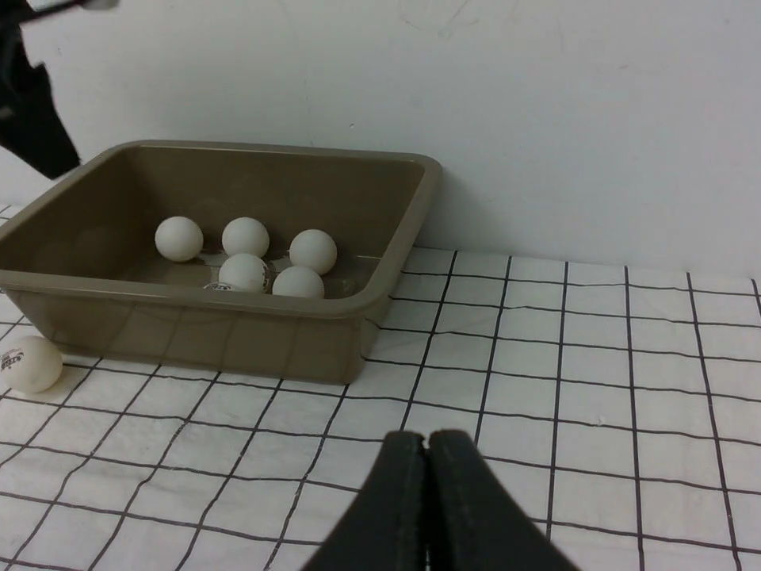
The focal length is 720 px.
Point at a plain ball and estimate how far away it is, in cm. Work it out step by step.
Position in the image: (177, 232)
Edges: (179, 216), (179, 262)
Size in pixels = 262 - 216 = 46 px
Physical size ~ 4.0 cm
Distance from the camera = focal length * physical size / size in pixels = 720 * 4.0 / 46 = 62.6 cm
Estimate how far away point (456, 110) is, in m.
0.57
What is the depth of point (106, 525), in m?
0.41
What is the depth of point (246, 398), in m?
0.50
